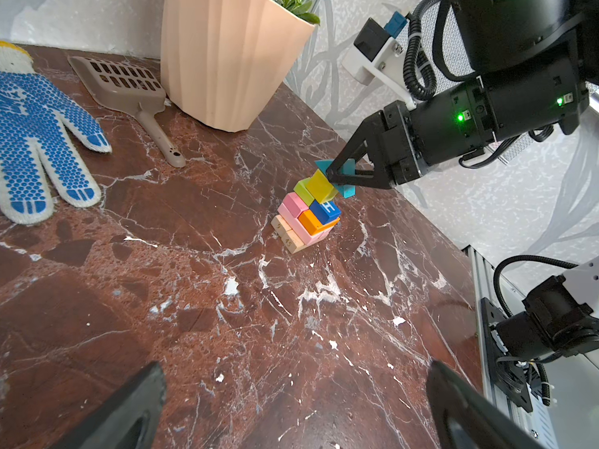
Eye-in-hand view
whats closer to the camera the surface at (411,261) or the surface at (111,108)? Measured from the camera, the closer of the surface at (411,261) and the surface at (111,108) is the surface at (111,108).
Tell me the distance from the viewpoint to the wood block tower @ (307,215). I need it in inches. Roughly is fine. The picture puts the wood block tower @ (307,215) at a depth of 13 in.
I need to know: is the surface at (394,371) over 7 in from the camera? Yes.
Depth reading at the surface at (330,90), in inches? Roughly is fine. As far as I can tell, the surface at (330,90) is 31 in from the camera.
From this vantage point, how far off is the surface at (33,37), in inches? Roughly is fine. From the viewpoint of this photo, the surface at (33,37) is 14 in away.
